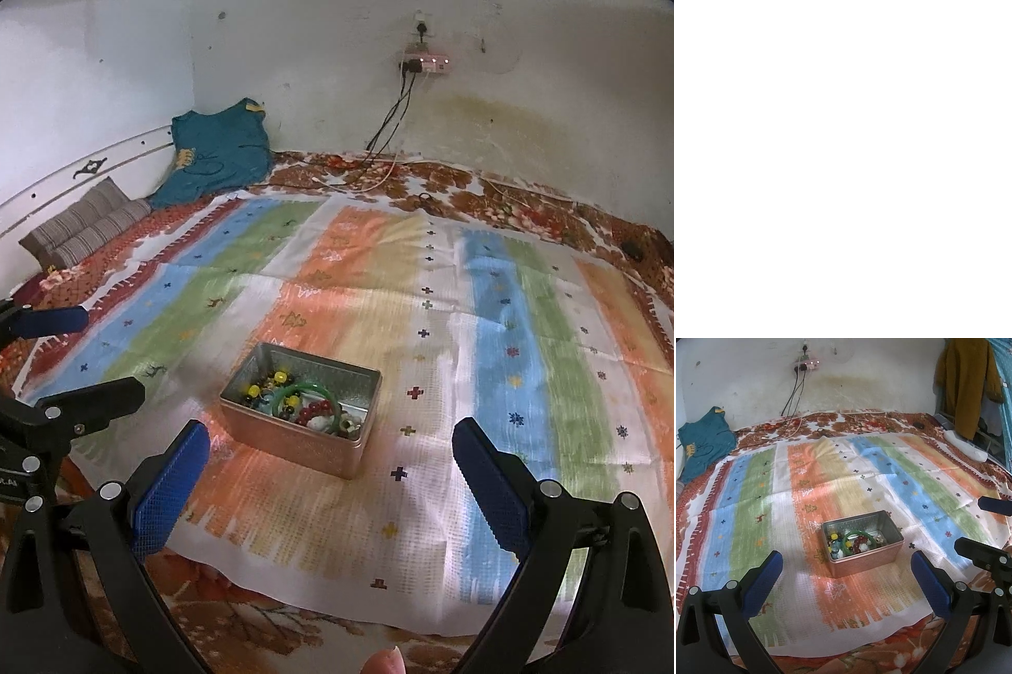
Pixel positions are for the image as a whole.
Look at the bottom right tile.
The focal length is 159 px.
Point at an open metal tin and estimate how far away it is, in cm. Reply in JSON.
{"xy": [864, 563], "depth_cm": 27.6}
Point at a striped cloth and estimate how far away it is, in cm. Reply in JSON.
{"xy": [756, 497], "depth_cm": 42.3}
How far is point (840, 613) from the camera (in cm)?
22.3
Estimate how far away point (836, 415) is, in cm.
96.8
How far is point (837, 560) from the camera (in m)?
0.249
